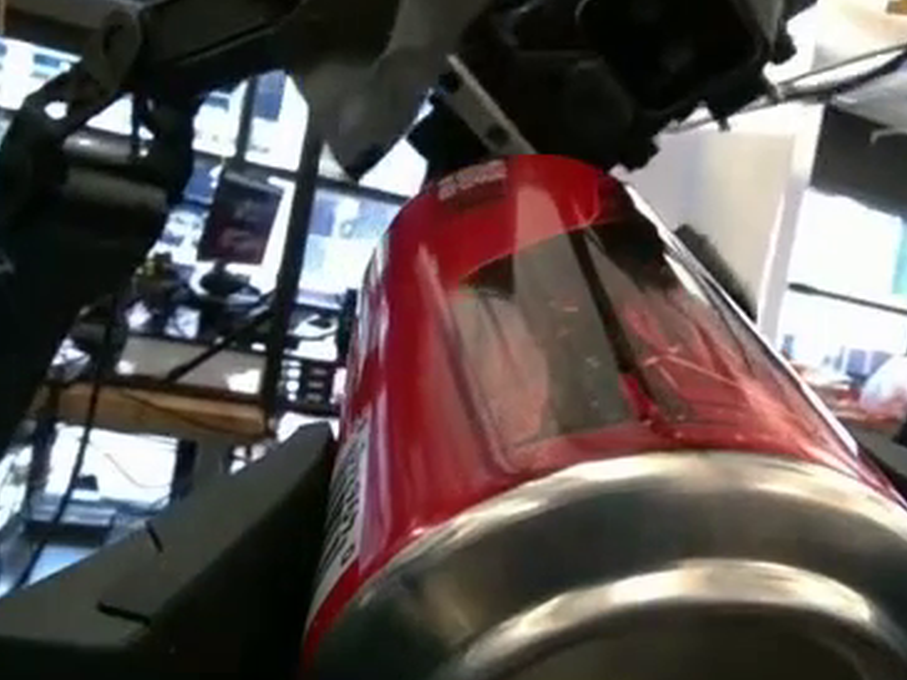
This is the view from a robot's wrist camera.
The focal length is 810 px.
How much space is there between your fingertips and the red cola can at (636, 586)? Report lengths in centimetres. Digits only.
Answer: 4.8
